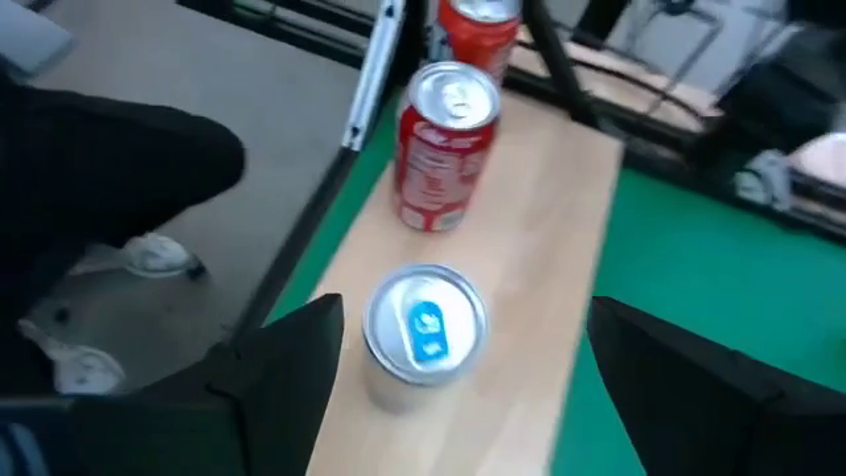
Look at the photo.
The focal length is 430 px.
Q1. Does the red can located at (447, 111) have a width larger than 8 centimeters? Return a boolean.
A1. False

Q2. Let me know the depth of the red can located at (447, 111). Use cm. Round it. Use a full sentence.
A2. The z-distance from the camera to the red can located at (447, 111) is 24 centimeters.

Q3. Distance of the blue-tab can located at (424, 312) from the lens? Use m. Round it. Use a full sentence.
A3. The blue-tab can located at (424, 312) has a depth from the camera of 0.18 meters.

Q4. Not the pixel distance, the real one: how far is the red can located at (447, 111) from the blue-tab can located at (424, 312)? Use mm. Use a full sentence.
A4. Measured point to point, the red can located at (447, 111) and the blue-tab can located at (424, 312) are 120 millimeters apart.

